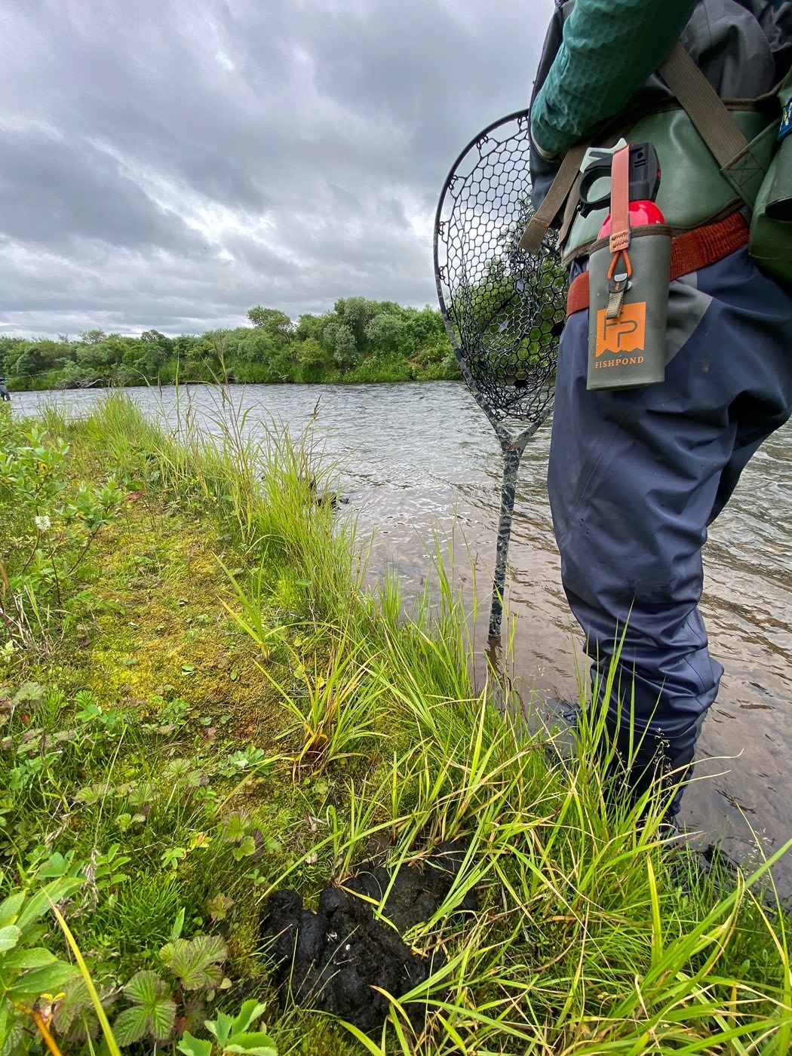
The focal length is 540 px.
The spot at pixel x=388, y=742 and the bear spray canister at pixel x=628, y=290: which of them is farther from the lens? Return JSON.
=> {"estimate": "spot at pixel x=388, y=742"}
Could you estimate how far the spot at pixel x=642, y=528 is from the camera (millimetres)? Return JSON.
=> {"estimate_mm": 569}
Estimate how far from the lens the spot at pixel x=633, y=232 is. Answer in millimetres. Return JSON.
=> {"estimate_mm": 534}
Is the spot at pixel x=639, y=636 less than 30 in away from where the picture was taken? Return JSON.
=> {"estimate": true}
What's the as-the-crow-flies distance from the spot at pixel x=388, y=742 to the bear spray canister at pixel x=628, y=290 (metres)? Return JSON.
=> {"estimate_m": 0.597}
